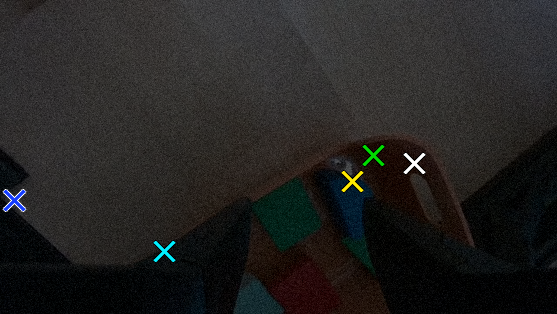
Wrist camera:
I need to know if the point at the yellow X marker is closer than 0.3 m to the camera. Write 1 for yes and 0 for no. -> 1
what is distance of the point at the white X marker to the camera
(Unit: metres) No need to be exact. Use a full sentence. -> Measured from the camera, the point at the white X marker is 0.14 m away.
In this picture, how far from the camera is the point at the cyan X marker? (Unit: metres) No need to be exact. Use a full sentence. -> The photo places the point at the cyan X marker at a depth of 0.07 m.
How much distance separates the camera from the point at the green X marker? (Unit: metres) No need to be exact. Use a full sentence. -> From the viewpoint of this photo, the point at the green X marker is 0.17 m away.
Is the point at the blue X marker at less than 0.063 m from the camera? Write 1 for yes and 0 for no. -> 0
